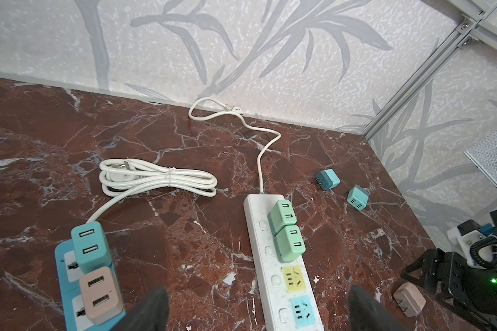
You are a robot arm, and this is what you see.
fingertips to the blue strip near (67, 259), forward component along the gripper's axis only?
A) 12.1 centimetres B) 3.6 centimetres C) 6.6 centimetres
A)
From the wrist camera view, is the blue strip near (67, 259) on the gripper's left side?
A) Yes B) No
A)
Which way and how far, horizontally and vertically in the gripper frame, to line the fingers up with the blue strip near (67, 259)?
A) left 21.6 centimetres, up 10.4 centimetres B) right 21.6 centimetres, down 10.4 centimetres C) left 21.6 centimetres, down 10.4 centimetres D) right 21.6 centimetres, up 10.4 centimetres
C)
